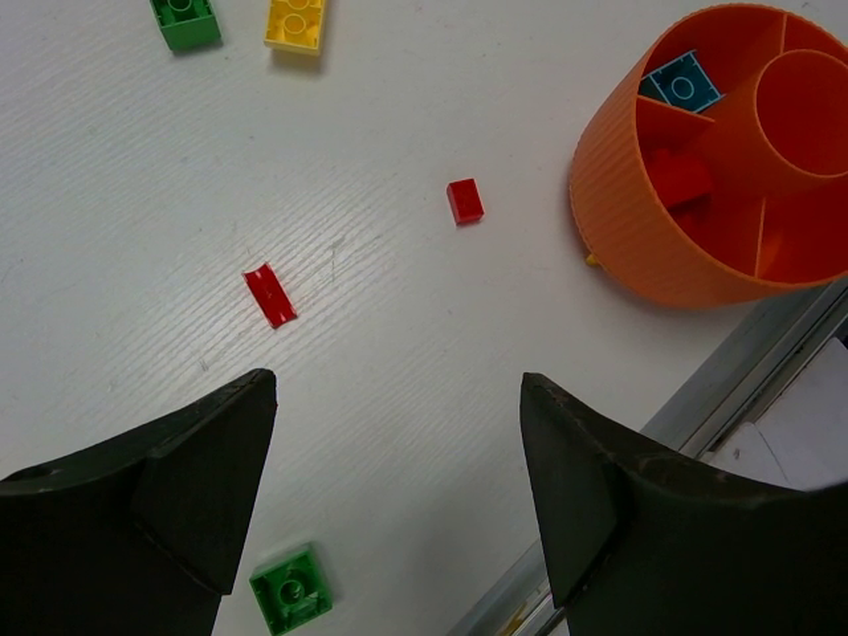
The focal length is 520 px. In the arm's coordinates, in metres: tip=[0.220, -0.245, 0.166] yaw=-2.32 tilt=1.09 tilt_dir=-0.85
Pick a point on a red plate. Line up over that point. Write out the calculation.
Red plate: pixel (269, 294)
Where the gripper would land: (360, 403)
Offset right in the picture ≈ -0.052 m
Offset up in the picture ≈ 0.060 m
Picture right, in the arm's axes = (cos(yaw), sin(yaw)) = (cos(-2.32), sin(-2.32)) = (-0.681, -0.732)
Picture up, in the arm's axes = (-sin(yaw), cos(yaw)) = (0.732, -0.681)
Move = offset right * picture right + offset up * picture up = -0.052 * (-0.681, -0.732) + 0.060 * (0.732, -0.681) = (0.079, -0.003) m
Goal = tip + move = (0.220, -0.245) + (0.079, -0.003) = (0.299, -0.248) m
Length of the move = sqrt(0.079^2 + (-0.003)^2) = 0.079 m
Lined up to begin with (within 0.02 m)? 0.079 >= 0.02, so no
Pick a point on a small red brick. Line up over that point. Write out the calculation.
Small red brick: pixel (465, 200)
Where the gripper would land: (360, 403)
Offset right in the picture ≈ 0.061 m
Offset up in the picture ≈ 0.122 m
Picture right, in the arm's axes = (cos(yaw), sin(yaw)) = (cos(-2.32), sin(-2.32)) = (-0.681, -0.732)
Picture up, in the arm's axes = (-sin(yaw), cos(yaw)) = (0.732, -0.681)
Move = offset right * picture right + offset up * picture up = 0.061 * (-0.681, -0.732) + 0.122 * (0.732, -0.681) = (0.048, -0.128) m
Goal = tip + move = (0.220, -0.245) + (0.048, -0.128) = (0.268, -0.373) m
Length of the move = sqrt(0.048^2 + (-0.128)^2) = 0.137 m
Lined up to begin with (within 0.02 m)? 0.137 >= 0.02, so no
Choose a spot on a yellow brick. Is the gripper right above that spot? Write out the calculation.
Yellow brick: pixel (297, 21)
Where the gripper would land: (360, 403)
Offset right in the picture ≈ -0.044 m
Offset up in the picture ≈ 0.222 m
Picture right, in the arm's axes = (cos(yaw), sin(yaw)) = (cos(-2.32), sin(-2.32)) = (-0.681, -0.732)
Picture up, in the arm's axes = (-sin(yaw), cos(yaw)) = (0.732, -0.681)
Move = offset right * picture right + offset up * picture up = -0.044 * (-0.681, -0.732) + 0.222 * (0.732, -0.681) = (0.192, -0.119) m
Goal = tip + move = (0.220, -0.245) + (0.192, -0.119) = (0.412, -0.364) m
Length of the move = sqrt(0.192^2 + (-0.119)^2) = 0.226 m
Lined up (within 0.02 m)? 0.226 >= 0.02, so no
